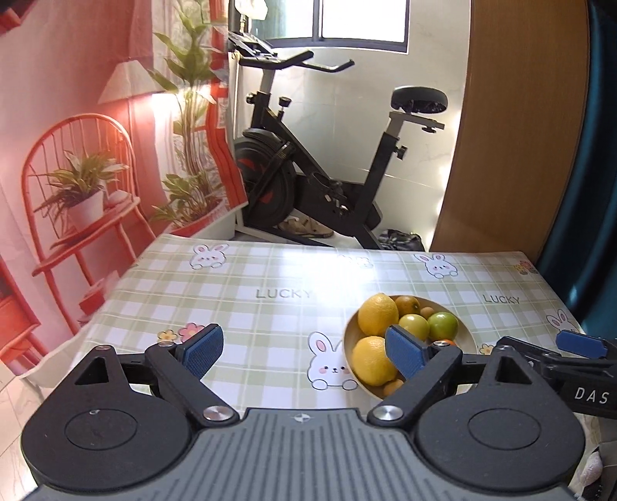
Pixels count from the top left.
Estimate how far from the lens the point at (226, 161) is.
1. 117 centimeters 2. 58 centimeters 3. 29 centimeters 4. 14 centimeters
1
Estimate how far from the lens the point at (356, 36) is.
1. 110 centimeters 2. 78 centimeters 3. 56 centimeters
1
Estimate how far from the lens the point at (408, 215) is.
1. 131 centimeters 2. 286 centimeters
1
